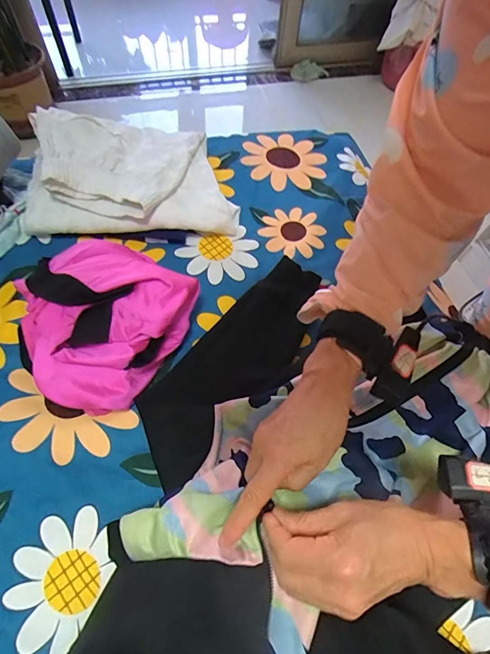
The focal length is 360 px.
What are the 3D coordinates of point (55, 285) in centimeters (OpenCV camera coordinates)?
(-23.6, -5.1, 44.7)

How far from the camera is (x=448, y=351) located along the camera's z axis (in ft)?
1.489

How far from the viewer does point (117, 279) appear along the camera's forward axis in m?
0.427

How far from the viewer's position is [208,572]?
30.3cm

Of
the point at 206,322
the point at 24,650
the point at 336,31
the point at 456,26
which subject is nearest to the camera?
the point at 456,26

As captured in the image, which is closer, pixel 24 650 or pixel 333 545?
pixel 333 545

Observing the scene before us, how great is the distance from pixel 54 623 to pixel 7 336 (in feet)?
1.108

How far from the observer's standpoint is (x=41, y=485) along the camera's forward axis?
0.402m

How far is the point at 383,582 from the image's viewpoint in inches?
9.69

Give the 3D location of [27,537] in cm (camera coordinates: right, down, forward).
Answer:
(-22.8, 22.0, 37.8)

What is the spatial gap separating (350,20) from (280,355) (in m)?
2.347

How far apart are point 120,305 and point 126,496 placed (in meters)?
0.215

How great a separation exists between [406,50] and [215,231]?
188.6 centimetres

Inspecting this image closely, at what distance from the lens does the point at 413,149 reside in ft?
0.966

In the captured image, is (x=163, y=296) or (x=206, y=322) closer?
(x=163, y=296)

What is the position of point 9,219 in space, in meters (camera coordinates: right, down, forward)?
(-0.367, -0.168, 0.562)

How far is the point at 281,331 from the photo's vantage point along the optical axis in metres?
0.495

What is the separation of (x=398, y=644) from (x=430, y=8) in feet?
6.969

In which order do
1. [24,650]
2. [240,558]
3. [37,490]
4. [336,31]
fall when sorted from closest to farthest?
[240,558] < [24,650] < [37,490] < [336,31]

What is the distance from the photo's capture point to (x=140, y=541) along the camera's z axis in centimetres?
32.7

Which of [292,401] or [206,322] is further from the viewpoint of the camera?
[206,322]

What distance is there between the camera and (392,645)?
11.94 inches

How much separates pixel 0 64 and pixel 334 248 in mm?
1600
